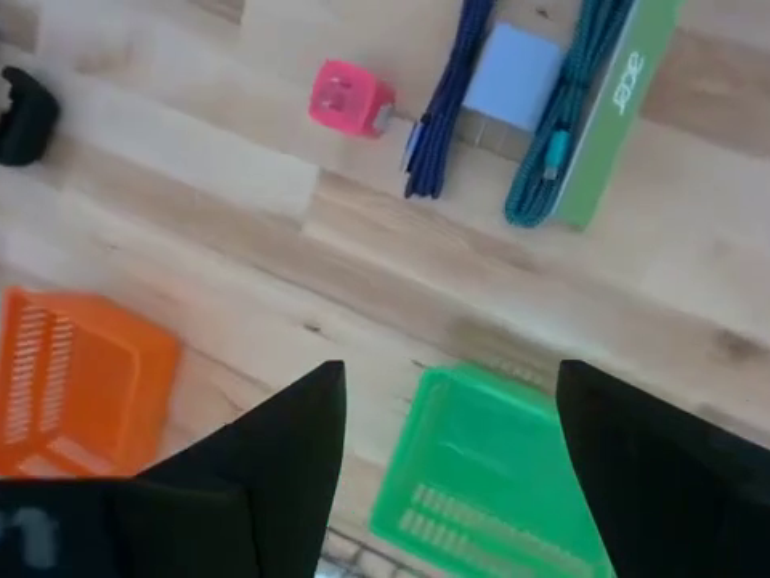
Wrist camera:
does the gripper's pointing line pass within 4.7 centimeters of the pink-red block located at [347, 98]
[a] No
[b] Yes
a

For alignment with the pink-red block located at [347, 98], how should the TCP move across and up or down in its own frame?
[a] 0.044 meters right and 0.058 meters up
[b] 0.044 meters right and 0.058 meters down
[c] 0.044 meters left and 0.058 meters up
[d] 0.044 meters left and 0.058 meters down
c

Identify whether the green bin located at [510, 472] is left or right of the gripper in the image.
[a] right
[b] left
a

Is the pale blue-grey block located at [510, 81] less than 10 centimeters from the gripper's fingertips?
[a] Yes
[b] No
b

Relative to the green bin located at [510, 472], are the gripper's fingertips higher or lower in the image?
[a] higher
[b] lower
a

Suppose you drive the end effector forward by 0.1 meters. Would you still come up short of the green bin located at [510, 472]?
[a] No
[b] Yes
b

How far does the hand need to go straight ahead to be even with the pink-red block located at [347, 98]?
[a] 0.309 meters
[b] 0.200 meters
b

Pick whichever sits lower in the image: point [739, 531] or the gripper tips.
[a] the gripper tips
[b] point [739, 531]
b

